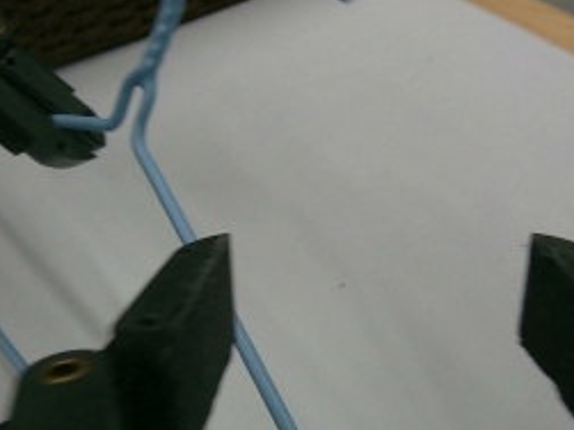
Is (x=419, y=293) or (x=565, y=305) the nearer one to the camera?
(x=565, y=305)

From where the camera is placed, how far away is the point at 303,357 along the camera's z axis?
230 millimetres

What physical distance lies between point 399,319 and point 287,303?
0.186 ft

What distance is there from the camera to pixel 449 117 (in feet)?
1.110

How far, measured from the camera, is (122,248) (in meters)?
0.282

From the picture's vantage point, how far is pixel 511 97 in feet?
1.146

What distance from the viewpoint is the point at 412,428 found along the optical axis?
0.670 feet

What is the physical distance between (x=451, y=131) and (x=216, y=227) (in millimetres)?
169

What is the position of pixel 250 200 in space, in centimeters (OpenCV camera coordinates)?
(-2.1, -0.9, 29.9)

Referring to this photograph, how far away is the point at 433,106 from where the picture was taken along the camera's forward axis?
348 millimetres

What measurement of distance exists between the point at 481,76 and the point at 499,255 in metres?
0.170

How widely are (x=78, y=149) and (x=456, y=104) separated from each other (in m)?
0.261

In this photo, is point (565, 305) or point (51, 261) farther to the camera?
point (51, 261)

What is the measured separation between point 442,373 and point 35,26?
1.164 ft

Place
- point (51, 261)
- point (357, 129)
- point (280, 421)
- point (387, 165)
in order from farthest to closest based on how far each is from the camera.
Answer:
1. point (357, 129)
2. point (387, 165)
3. point (51, 261)
4. point (280, 421)

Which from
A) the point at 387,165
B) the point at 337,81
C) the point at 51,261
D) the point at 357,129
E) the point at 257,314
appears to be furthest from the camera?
the point at 337,81

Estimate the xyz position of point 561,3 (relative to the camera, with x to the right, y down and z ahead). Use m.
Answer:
(0.761, -0.587, 1.327)

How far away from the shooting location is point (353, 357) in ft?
0.749

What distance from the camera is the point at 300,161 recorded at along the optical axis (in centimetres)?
31.9

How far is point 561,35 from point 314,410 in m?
0.400

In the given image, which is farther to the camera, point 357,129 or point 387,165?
point 357,129

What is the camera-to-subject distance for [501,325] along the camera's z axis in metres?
0.232

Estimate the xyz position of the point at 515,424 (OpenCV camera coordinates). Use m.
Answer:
(0.099, 0.090, 0.201)
